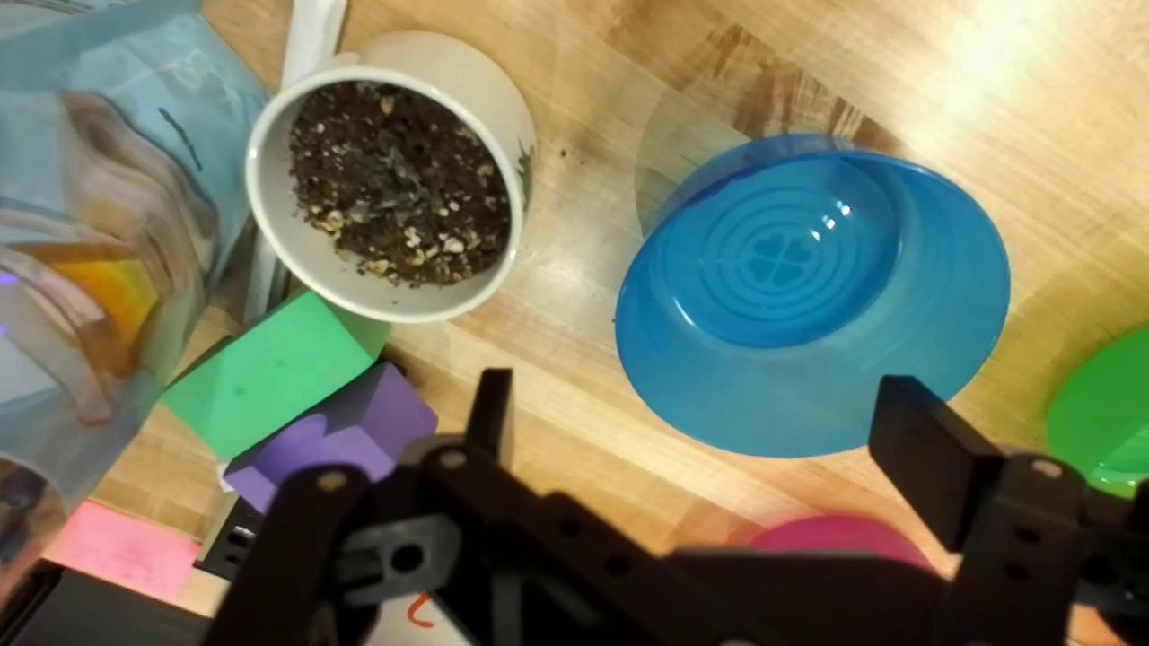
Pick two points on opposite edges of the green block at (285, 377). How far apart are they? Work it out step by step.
Real size ≈ 3.9 cm
Opposite edges: (250, 327), (307, 409)
Size in the image = √((307 - 250)² + (409 - 327)²) = 100 px
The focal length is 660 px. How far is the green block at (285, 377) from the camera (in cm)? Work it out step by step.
Distance from the camera = focal length · real size / size in the image = 660 · 3.9 / 100 = 25.7 cm
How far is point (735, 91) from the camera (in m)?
0.215
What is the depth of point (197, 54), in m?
0.205
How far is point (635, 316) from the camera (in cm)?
22.8
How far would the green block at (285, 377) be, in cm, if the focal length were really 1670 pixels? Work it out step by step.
Distance from the camera = focal length · real size / size in the image = 1670 · 3.9 / 100 = 65.1 cm
